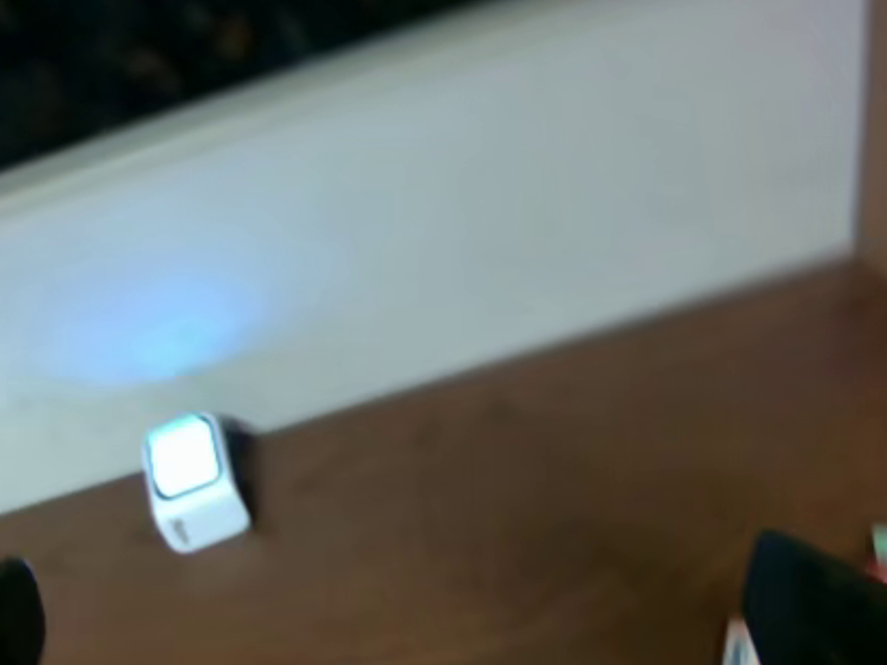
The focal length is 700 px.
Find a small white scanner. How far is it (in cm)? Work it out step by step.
Position in the image: (201, 519)
Endpoints: (173, 420), (209, 544)
Apparent size = sqrt((209 - 173)^2 + (544 - 420)^2) = 129 px
Real size: about 14.2 cm
Depth = focal length * real size / apparent size = 700 * 14.2 / 129 = 77.1 cm
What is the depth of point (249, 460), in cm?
84.6
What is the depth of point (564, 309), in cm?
81.8
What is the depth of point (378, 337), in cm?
79.9
